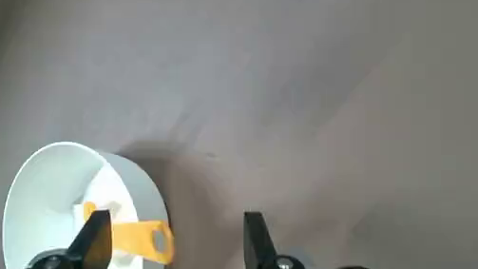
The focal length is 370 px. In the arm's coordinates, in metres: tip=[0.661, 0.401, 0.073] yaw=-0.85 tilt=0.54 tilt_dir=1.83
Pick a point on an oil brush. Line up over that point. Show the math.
Oil brush: at (131, 236)
Going straight down, the gripper lands at: (241, 199)
Offset right in the image: about -0.042 m
Offset up in the image: about -0.014 m
Image right, in the arm's axes = (cos(yaw), sin(yaw)) = (cos(-0.85), sin(-0.85)) = (0.660, -0.751)
Image up, in the arm's axes = (-sin(yaw), cos(yaw)) = (0.751, 0.660)
Move = offset right * image right + offset up * image up = -0.042 * (0.660, -0.751) + (-0.014) * (0.751, 0.660) = (-0.038, 0.022) m
New position = tip + move = (0.661, 0.401) + (-0.038, 0.022) = (0.623, 0.423) m
Distance to move = sqrt((-0.038)^2 + 0.022^2) = 0.044 m
Lined up to begin with (within 0.02 m)? 0.044 >= 0.02, so no
